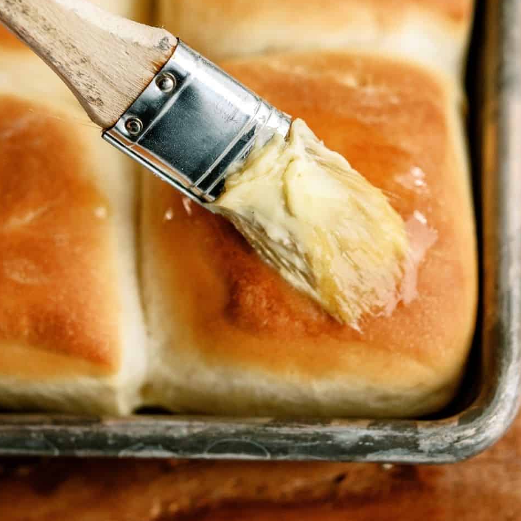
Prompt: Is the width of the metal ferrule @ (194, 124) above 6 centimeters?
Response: nope

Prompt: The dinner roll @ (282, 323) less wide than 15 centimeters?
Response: yep

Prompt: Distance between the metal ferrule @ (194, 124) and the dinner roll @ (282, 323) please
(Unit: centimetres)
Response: 5.1

